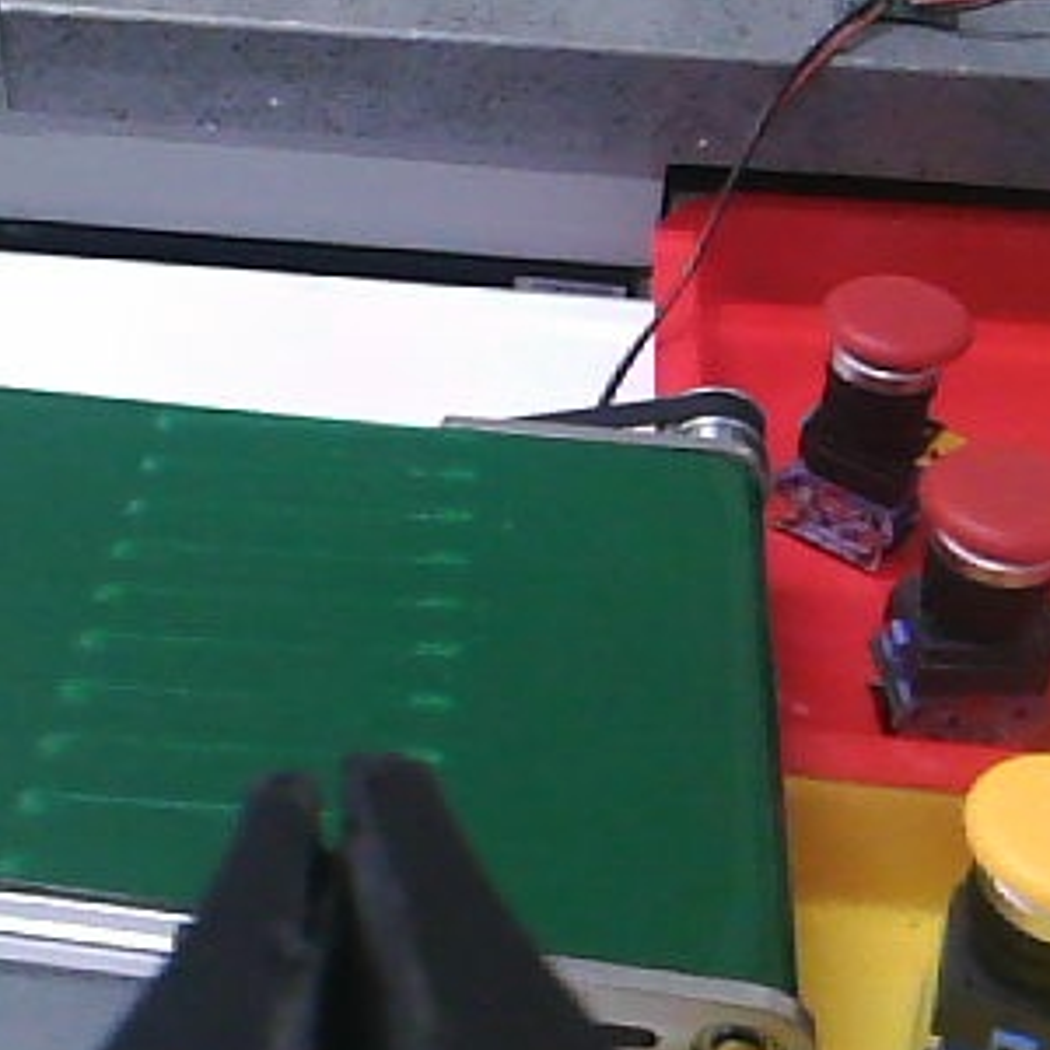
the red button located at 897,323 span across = 3.5 centimetres
